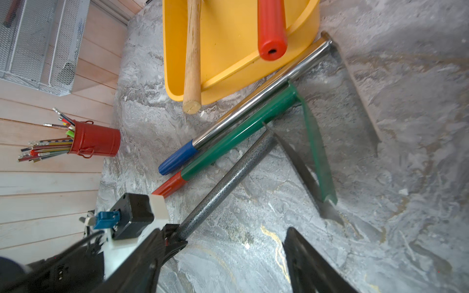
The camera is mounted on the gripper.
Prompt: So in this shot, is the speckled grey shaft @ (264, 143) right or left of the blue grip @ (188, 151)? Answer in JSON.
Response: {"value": "right"}

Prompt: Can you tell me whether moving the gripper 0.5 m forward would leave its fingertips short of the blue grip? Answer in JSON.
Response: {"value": false}

